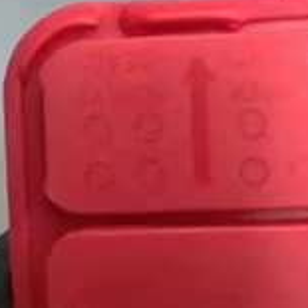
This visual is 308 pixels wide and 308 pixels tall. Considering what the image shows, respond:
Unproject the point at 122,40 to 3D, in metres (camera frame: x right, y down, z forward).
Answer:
(-0.004, -0.013, 0.073)

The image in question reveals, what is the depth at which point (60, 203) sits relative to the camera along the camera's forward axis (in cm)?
7.4

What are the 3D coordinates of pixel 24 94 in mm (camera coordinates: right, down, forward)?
(-15, -7, 76)

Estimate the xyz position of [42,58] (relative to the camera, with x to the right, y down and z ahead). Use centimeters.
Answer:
(-1.3, -1.1, 7.5)

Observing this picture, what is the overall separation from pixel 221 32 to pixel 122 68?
12 millimetres

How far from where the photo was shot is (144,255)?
7.4 cm

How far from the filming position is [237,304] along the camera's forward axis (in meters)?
0.074

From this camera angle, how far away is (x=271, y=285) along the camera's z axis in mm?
74

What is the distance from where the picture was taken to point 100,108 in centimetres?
7.4

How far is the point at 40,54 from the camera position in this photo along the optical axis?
7.5 cm

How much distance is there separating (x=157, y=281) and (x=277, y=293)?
1.3 cm

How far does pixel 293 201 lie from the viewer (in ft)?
0.241

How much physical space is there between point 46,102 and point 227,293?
0.098 feet

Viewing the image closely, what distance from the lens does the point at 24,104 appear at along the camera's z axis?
0.075 m

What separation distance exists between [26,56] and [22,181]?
0.58 inches

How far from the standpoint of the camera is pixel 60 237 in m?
0.075
